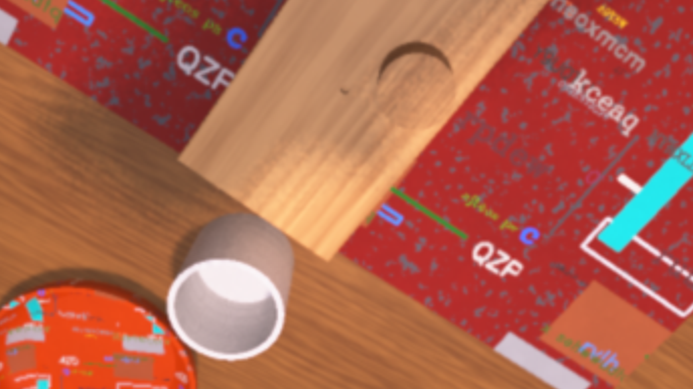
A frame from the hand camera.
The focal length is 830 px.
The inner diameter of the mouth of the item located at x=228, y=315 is 58 millimetres.
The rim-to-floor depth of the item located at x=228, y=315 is 57 millimetres.
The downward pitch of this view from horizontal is 67°.
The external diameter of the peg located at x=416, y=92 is 40 millimetres.
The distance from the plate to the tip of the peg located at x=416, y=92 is 25 millimetres.
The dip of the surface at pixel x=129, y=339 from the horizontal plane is 0°.
